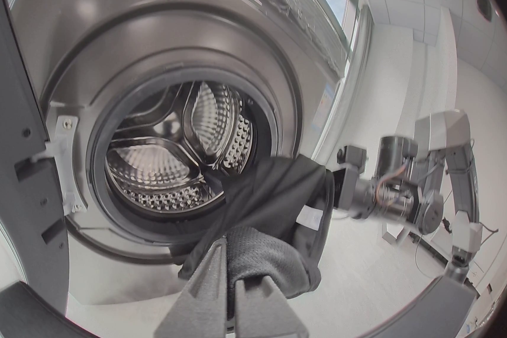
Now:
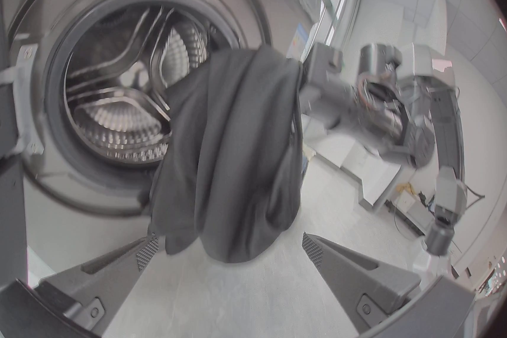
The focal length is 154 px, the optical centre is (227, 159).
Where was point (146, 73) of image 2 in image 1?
[178, 122]
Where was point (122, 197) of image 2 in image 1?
[157, 247]
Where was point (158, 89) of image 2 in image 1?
[189, 137]
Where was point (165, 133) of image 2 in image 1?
[192, 177]
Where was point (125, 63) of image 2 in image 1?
[159, 115]
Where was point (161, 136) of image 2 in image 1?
[188, 179]
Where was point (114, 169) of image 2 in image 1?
[151, 222]
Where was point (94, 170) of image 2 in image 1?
[135, 227]
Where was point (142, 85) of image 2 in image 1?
[173, 132]
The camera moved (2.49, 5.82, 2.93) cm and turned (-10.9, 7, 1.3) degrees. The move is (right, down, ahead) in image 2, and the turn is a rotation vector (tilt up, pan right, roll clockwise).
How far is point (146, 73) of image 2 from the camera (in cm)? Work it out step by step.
In image 1: (178, 122)
Lens distortion: too large to triangulate
Depth by eye ≈ 38.1 cm
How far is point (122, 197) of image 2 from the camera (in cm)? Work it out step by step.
In image 1: (157, 247)
Lens distortion: too large to triangulate
Depth by eye ≈ 24.1 cm
